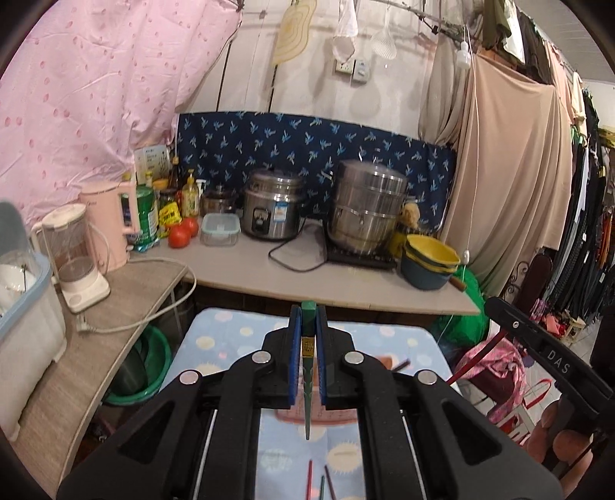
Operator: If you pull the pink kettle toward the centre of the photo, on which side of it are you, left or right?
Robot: right
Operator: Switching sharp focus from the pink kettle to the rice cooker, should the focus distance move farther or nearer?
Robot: farther
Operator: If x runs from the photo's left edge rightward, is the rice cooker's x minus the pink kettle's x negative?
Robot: no
